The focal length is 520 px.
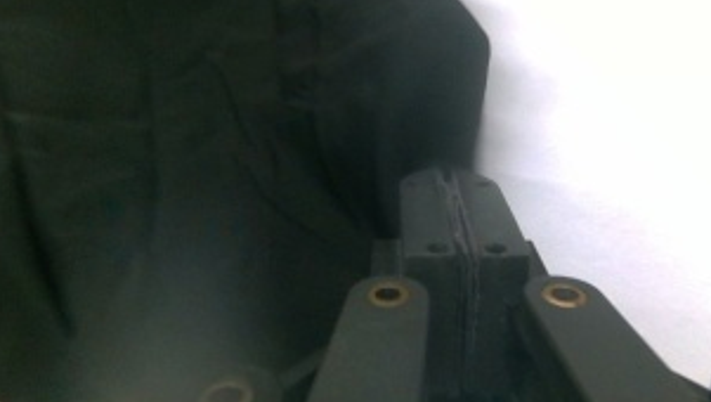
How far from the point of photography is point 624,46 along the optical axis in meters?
0.17

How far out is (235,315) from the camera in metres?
0.13

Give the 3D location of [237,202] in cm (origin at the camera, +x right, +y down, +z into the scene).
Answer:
(-3.3, 0.0, 15.1)

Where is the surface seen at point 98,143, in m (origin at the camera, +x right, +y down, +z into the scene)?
(-0.083, -0.019, 0.172)

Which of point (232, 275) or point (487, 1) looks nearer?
point (232, 275)

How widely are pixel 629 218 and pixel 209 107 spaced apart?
133 millimetres

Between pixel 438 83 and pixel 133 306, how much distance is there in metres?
0.10

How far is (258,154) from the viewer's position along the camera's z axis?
158 millimetres

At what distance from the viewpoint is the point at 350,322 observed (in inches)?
2.59

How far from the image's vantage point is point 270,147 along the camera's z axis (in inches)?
6.27

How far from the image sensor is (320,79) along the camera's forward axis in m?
0.16

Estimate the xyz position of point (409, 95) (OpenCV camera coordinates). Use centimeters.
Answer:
(1.5, -3.0, 14.3)

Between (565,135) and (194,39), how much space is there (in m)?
0.13

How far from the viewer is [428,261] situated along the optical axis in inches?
3.05

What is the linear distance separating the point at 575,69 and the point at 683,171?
0.156ft

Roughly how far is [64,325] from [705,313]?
6.47 inches

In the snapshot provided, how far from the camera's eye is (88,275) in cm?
14.6

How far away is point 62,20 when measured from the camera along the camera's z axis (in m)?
0.19

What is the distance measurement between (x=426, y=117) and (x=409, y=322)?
86mm
